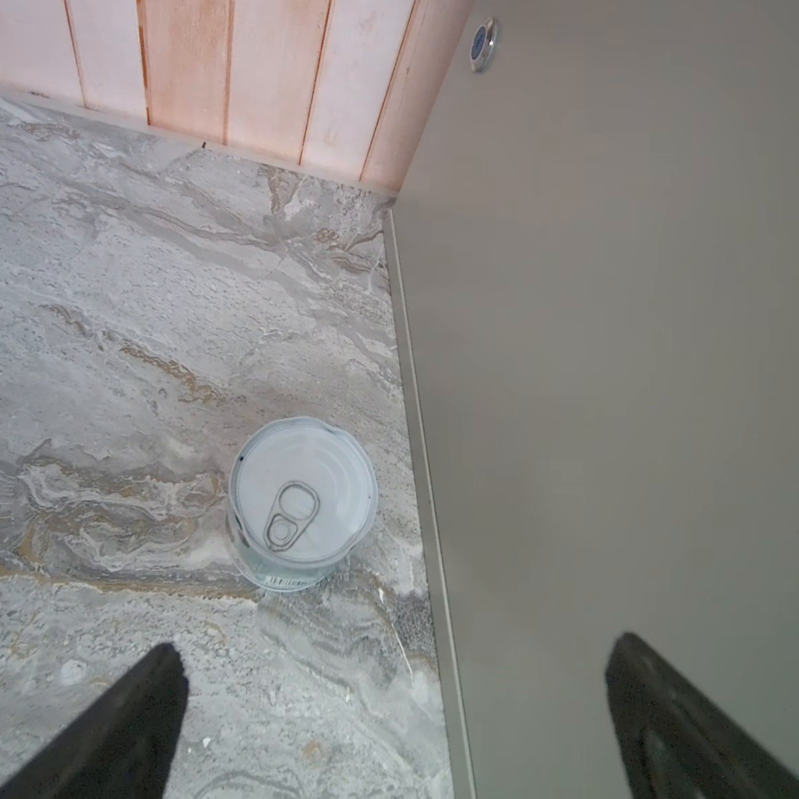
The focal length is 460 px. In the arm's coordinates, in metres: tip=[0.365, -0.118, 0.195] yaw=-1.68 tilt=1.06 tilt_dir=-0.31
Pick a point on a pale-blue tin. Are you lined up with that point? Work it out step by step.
Pale-blue tin: at (303, 490)
Spot straight below the gripper: (276, 698)
Error right in the picture ≈ -0.005 m (measured in the arm's xy plane; from this camera angle, the point appears right of the landing spot)
Error up in the picture ≈ 0.083 m
Picture right, in the arm's axes = (cos(yaw), sin(yaw)) = (cos(-1.68), sin(-1.68)) = (-0.109, -0.994)
Picture up, in the arm's axes = (-sin(yaw), cos(yaw)) = (0.994, -0.109)
Move = error right × picture right + error up × picture up = -0.005 × (-0.109, -0.994) + 0.083 × (0.994, -0.109) = (0.083, -0.004) m
Goal = tip + move = (0.365, -0.118) + (0.083, -0.004) = (0.448, -0.122) m
Length of the move = √(0.083² + (-0.004)²) = 0.083 m
Lined up (within 0.02 m)? 0.083 ≥ 0.02, so no
